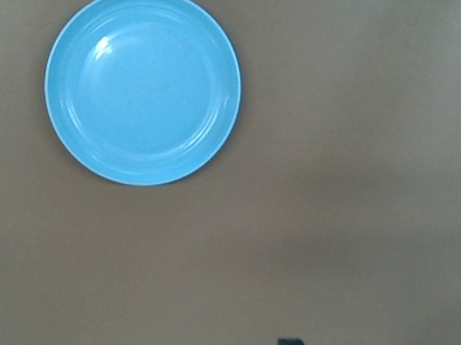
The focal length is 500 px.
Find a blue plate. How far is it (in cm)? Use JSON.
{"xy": [142, 74], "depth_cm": 52.5}
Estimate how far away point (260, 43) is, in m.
0.52
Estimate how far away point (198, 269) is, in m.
0.57
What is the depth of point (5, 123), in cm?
54.3
